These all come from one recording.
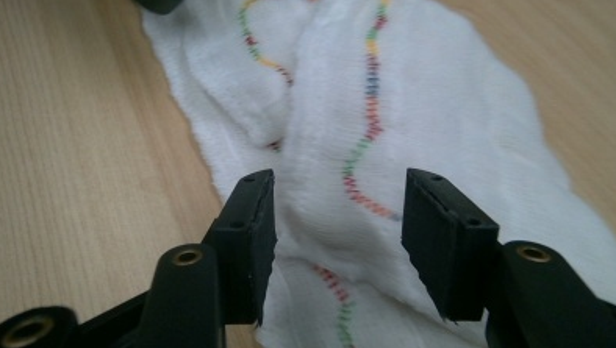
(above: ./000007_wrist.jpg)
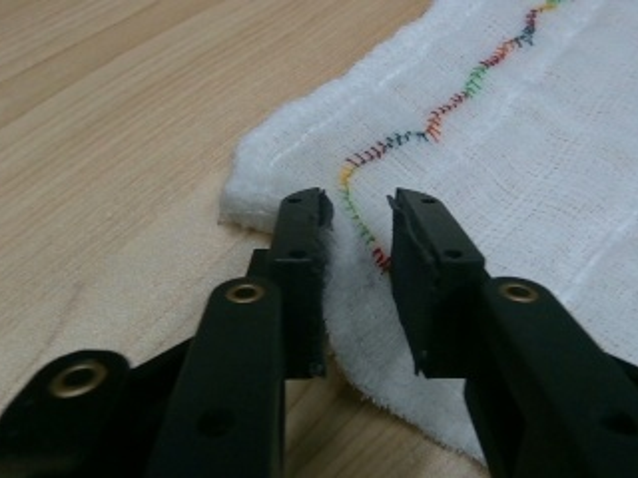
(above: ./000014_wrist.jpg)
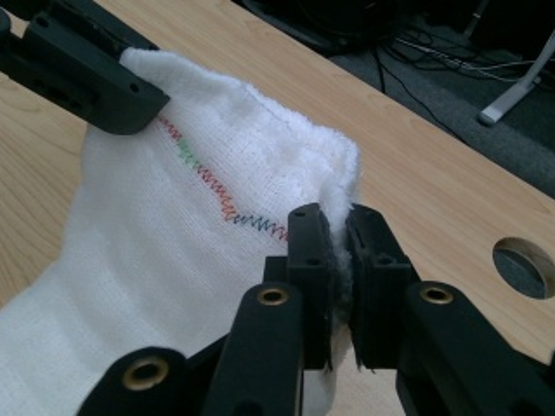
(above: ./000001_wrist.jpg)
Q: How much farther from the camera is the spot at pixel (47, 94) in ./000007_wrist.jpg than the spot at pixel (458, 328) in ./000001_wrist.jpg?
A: 9.0 cm
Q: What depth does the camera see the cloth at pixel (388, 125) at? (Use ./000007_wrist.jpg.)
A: 13.5 cm
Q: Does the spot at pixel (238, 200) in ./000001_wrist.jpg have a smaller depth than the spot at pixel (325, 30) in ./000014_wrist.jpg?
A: Yes
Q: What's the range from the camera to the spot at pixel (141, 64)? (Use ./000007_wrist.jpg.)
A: 16.1 cm
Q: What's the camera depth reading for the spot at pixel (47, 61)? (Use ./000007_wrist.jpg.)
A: 15.6 cm
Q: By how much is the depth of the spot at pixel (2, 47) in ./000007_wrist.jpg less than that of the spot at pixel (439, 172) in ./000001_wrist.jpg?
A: 15.0 cm
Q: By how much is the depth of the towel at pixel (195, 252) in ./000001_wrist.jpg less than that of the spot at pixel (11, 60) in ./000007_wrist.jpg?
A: 3.9 cm
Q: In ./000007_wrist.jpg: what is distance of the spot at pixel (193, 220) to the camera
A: 13.2 cm
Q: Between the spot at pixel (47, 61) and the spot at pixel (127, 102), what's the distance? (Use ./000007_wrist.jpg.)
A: 4.4 cm
